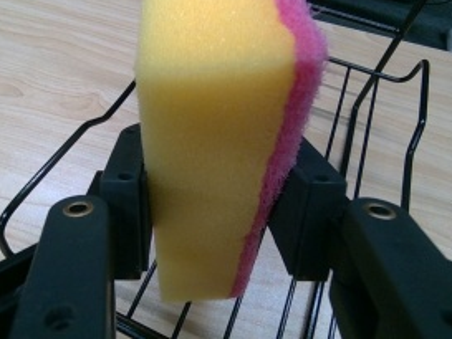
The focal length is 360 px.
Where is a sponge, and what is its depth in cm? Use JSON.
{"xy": [230, 47], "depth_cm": 4.8}
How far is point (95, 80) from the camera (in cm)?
26.0
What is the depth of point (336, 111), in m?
0.245
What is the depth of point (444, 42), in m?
1.355
